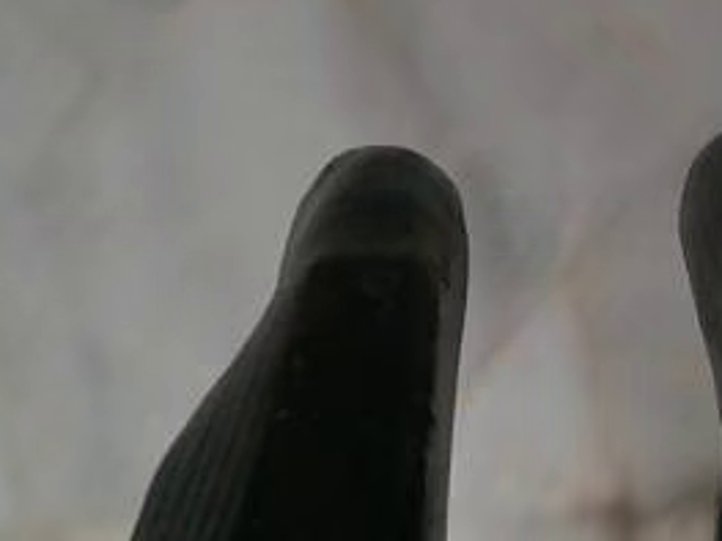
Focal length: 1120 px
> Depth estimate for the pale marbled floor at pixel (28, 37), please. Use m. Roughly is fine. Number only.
0.80
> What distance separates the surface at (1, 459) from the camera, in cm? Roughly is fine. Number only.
80
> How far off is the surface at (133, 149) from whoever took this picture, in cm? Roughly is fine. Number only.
76
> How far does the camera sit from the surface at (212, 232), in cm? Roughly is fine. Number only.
74
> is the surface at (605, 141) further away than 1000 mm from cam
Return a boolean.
false
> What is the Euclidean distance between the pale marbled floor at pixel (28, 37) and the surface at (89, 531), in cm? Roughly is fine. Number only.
33
